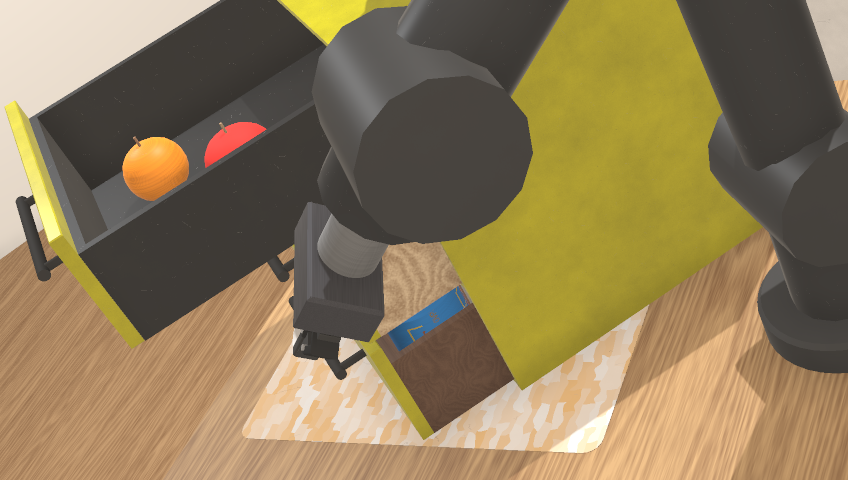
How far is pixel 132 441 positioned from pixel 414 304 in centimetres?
195.9

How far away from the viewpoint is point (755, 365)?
1.068 meters

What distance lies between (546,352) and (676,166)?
0.677ft

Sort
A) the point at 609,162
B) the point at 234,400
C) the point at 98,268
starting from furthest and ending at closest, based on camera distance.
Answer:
the point at 234,400, the point at 609,162, the point at 98,268

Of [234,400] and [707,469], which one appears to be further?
[234,400]

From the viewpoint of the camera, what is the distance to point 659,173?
3.658 ft

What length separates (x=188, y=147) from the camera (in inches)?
47.96

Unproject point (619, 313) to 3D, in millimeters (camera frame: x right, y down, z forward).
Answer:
(182, 69, 1168)

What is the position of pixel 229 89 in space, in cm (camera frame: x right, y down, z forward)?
(-19.4, -15.0, 124.7)

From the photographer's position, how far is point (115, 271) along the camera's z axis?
3.160ft

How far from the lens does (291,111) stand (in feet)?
3.887

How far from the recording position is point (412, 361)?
111.3 centimetres

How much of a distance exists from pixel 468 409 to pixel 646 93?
332 millimetres

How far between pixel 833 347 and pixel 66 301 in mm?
2823

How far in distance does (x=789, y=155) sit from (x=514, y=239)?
25.9 cm

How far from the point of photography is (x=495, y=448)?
3.678ft

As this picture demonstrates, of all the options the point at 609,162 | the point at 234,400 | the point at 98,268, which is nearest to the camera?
the point at 98,268

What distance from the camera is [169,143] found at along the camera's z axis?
3.728 ft

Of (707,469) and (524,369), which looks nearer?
(707,469)

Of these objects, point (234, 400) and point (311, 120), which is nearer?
point (311, 120)

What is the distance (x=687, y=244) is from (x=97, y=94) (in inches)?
22.69

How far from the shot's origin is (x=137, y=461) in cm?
282.0

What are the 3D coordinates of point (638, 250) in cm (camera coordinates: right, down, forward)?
(19.6, 1.0, 114.4)
